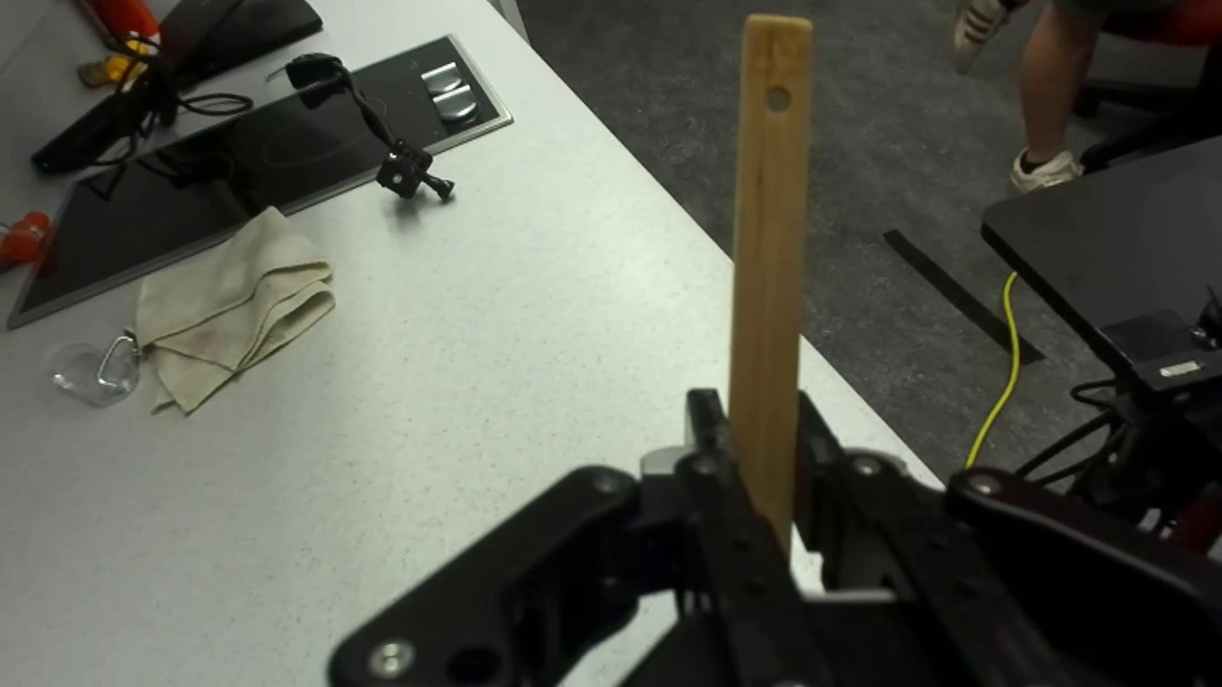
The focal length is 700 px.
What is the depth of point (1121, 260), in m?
0.432
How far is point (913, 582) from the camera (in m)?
0.090
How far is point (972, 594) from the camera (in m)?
0.087
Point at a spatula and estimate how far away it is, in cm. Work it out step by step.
Pixel: (770, 238)
Edge pixels: (734, 283), (801, 286)
Apparent span = √((801 - 734)² + (286 - 283)²) = 67 px
True span ≈ 1.4 cm
Distance = focal length × true span / apparent span = 700 × 1.4 / 67 = 14.6 cm
